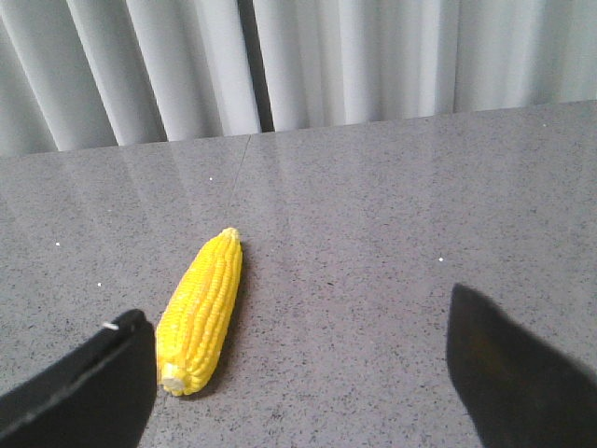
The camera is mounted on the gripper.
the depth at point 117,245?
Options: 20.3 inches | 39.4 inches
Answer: 20.3 inches
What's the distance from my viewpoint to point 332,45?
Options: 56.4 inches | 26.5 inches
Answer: 26.5 inches
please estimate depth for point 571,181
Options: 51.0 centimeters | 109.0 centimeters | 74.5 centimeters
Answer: 51.0 centimeters
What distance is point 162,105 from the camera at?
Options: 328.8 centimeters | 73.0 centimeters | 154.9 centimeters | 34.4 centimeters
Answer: 73.0 centimeters
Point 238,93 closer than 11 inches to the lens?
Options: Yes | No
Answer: No
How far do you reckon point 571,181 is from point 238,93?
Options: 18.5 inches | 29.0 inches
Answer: 18.5 inches
